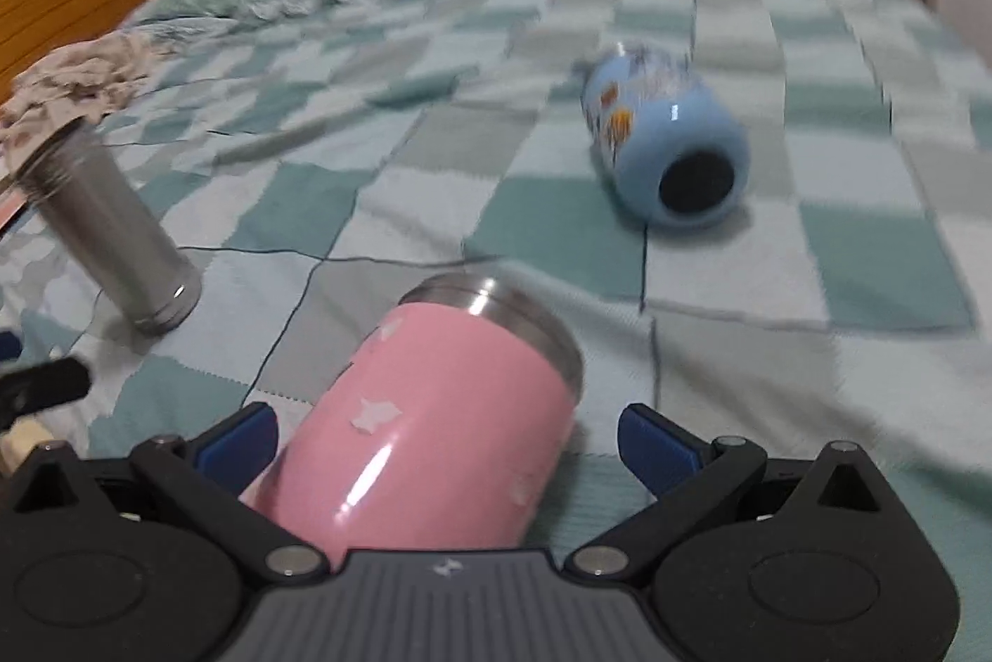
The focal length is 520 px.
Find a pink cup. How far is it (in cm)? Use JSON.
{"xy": [435, 423], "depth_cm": 12.3}
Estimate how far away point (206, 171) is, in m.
0.47
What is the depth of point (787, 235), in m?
0.26
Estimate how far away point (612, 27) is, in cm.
52.4
